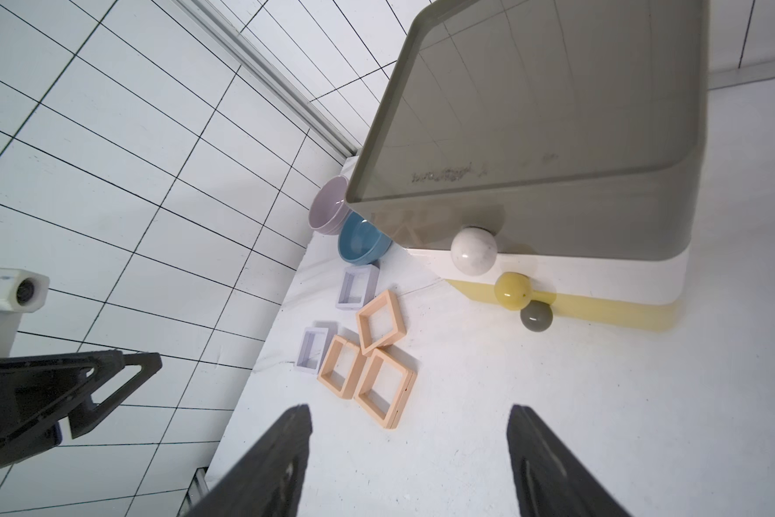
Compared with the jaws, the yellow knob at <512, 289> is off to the right.
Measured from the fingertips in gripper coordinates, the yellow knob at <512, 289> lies 0.076 m to the right, 0.034 m down and 0.127 m forward.
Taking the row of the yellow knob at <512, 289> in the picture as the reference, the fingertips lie below it.
